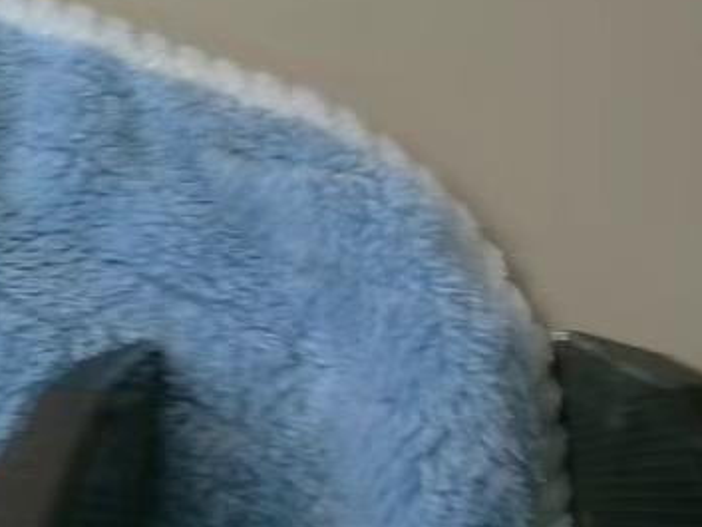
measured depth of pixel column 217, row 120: 11.2 centimetres
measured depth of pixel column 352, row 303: 9.9 centimetres
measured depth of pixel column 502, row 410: 8.9 centimetres
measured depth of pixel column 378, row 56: 12.1 centimetres
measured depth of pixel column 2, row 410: 9.2 centimetres
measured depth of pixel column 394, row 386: 9.3 centimetres
